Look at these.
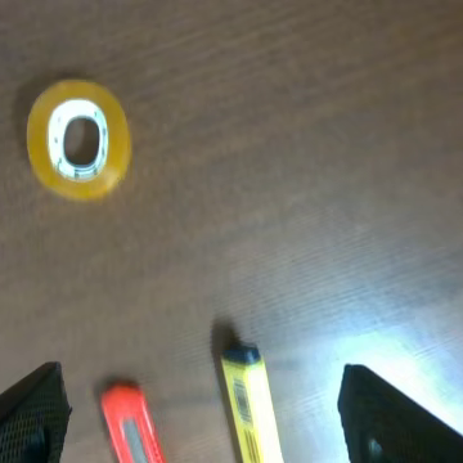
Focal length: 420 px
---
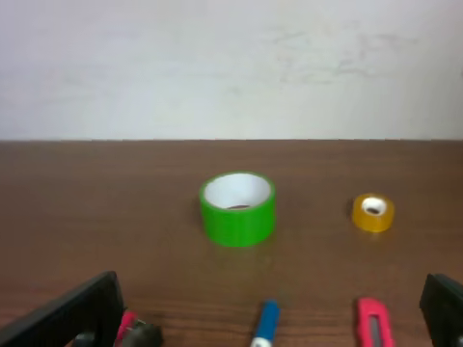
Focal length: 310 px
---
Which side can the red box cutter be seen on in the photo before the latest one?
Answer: left
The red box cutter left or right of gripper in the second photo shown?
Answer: right
